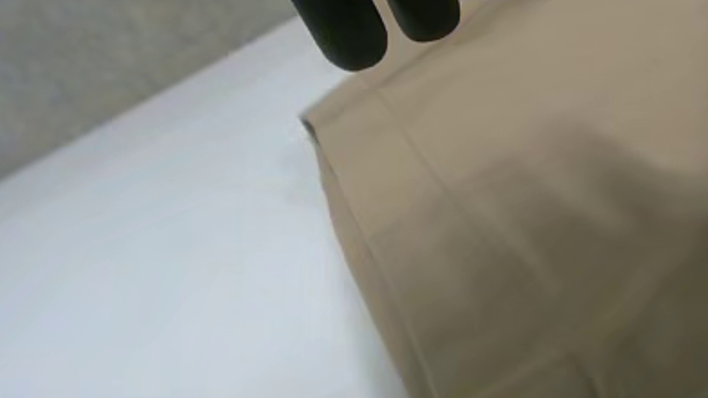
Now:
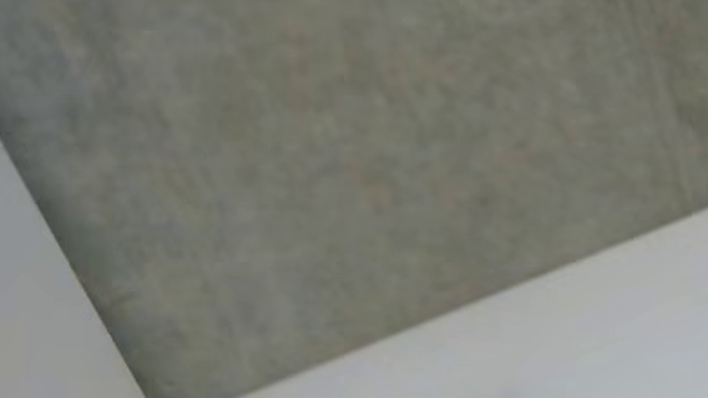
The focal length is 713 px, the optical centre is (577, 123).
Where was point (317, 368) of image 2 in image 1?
[54, 153]
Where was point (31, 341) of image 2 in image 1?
out of view
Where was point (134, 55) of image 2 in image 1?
out of view
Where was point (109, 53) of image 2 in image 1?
out of view
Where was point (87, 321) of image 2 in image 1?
out of view
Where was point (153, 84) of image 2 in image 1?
out of view
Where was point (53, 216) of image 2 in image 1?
out of view
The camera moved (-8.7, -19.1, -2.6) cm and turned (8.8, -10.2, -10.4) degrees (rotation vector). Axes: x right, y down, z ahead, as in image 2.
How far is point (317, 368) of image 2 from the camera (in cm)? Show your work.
Same point in image 1: (54, 153)
Lens distortion: small
Without the rotation = (54, 153) rotated by (-8.8, 10.2, 10.4) degrees = (218, 179)
Disparity in y = 179 − 368 = -189 px
Pixels from centre = 179 − 123 = 56 px
Depth = (focal length × move down − pixels from centre × move ahead) / disparity = (713 × (-19.1) − 56 × (-2.6)) / (-189) = (-13618.3 − (-145.6)) / (-189) = -13472.7 / (-189) = 71.3 cm
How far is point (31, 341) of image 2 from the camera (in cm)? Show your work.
Same point in image 1: out of view, so can't triangulate
Depth by eye ≈ 54.6 cm
